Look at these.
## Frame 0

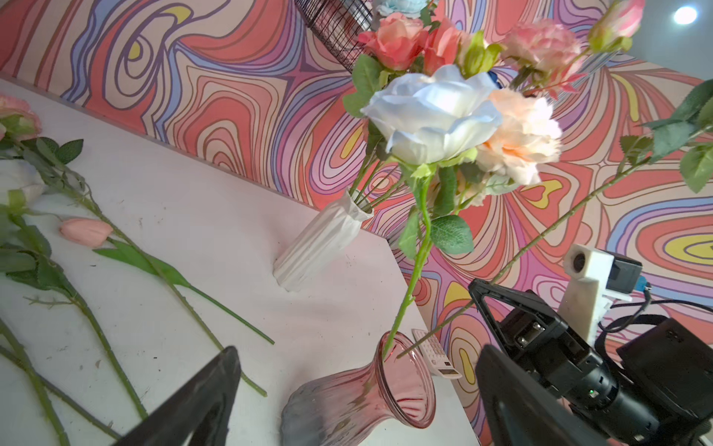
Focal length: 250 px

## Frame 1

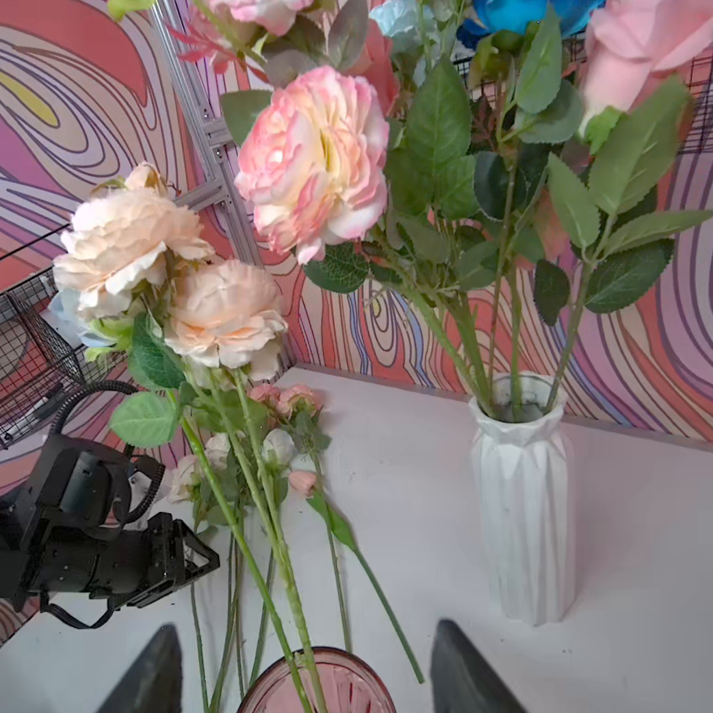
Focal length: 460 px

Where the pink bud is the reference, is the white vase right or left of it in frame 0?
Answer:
right
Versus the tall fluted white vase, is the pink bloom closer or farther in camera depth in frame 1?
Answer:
closer
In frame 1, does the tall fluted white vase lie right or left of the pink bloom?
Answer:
right
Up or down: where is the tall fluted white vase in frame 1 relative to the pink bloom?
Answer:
down
